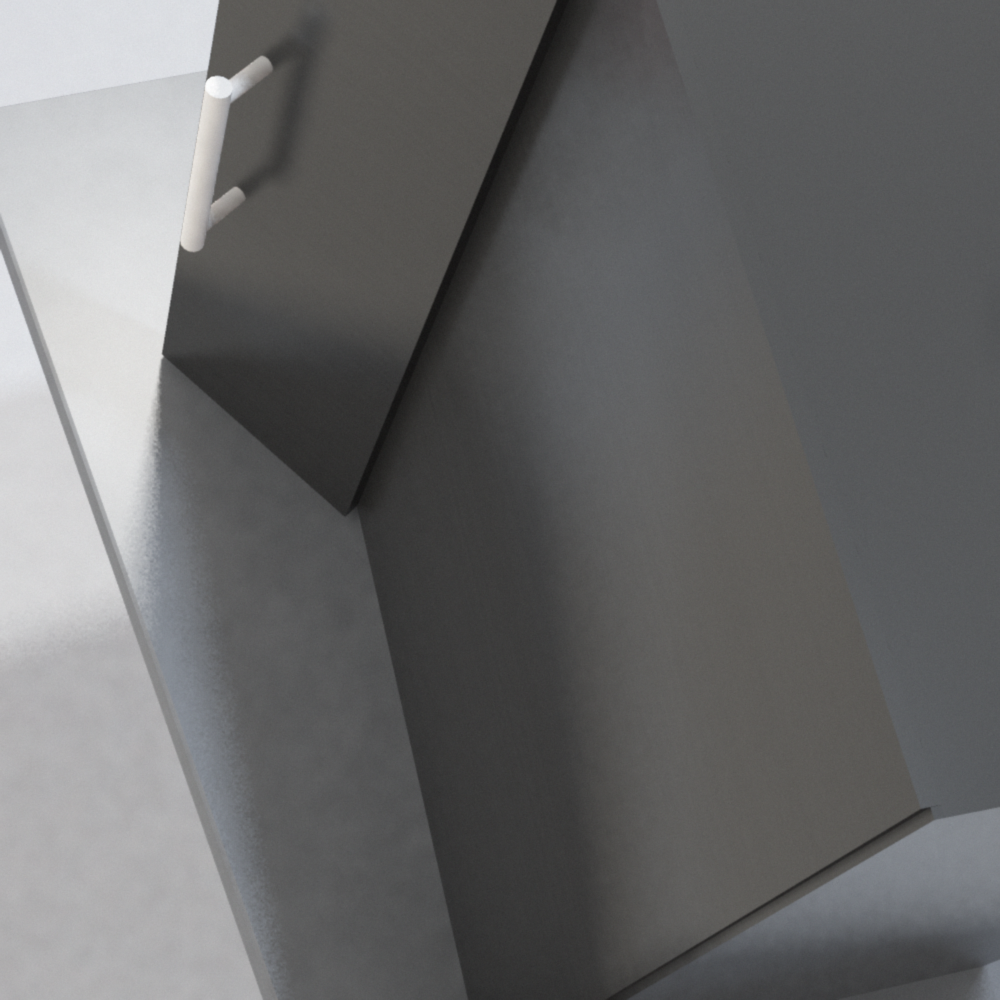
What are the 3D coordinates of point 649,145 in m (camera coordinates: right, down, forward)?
(0.048, -0.115, 0.595)

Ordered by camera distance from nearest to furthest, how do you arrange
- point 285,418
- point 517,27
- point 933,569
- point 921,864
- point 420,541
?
point 933,569
point 921,864
point 517,27
point 420,541
point 285,418

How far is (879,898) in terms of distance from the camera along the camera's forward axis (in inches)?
23.98

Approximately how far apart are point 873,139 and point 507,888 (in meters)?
0.408

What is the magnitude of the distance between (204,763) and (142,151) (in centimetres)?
37.6

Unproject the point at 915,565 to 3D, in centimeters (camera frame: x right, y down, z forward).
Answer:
(11.6, 1.8, 51.3)

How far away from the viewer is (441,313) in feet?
2.728

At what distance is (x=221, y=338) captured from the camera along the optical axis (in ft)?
3.183

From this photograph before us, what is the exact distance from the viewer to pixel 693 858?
0.629 m

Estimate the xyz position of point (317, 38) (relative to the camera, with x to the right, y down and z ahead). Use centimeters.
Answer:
(-7.3, -18.5, 73.7)

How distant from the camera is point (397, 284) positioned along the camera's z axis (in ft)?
2.694

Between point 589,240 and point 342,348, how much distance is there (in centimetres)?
26.4

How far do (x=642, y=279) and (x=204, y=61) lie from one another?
5.078ft

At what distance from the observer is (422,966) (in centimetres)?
92.7

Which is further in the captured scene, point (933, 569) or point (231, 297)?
point (231, 297)

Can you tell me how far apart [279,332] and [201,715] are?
20.3cm

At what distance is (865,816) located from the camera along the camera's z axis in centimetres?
51.0

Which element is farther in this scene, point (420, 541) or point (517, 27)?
point (420, 541)

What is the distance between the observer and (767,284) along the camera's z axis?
54.1 cm

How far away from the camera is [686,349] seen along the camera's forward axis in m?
0.586

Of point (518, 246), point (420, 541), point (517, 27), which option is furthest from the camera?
point (420, 541)

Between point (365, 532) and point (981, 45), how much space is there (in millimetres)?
500
